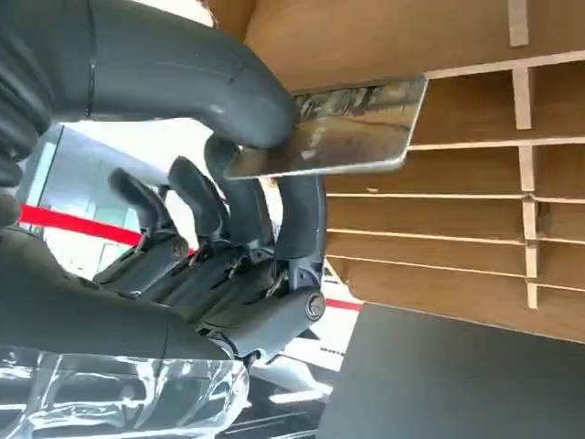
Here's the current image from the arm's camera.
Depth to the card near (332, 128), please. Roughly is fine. It's about 12 centimeters away.
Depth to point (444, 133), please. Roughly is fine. It's about 13 centimeters away.
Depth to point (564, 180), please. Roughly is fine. It's about 13 centimeters away.
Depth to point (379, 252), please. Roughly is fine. It's about 20 centimeters away.
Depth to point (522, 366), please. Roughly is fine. It's about 24 centimeters away.
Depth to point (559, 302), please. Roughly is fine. It's about 18 centimeters away.
